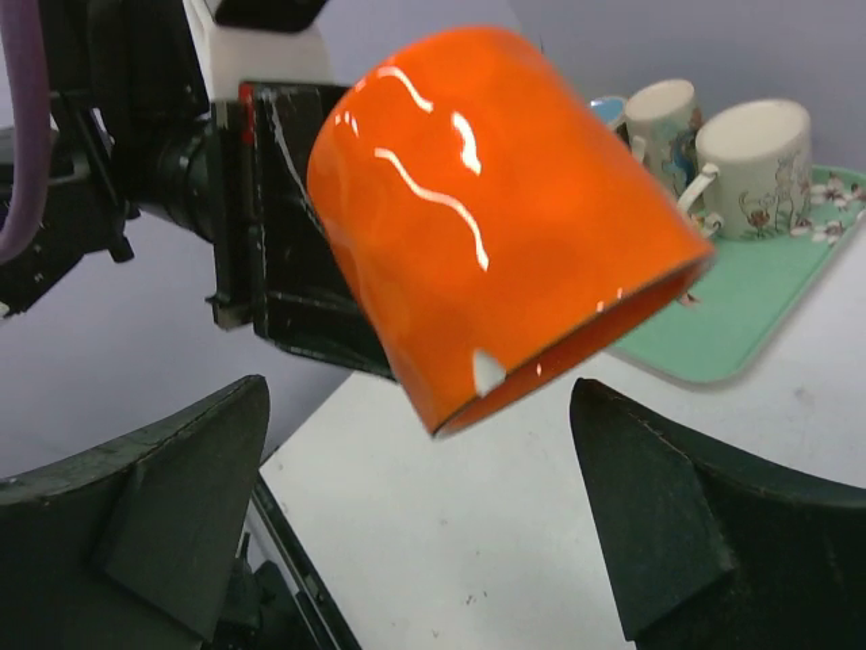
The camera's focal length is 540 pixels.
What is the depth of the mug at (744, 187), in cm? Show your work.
Physical span ~ 14.1 cm
Edges: (743, 238), (747, 103)
Span in pixels = sqrt((747 - 743)**2 + (238 - 103)**2) = 135 px
Distance = focal length * physical span / span in pixels = 540 * 14.1 / 135 = 56.4 cm
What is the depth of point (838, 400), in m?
0.446
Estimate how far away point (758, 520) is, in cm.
6.6
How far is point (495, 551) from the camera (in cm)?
50.8
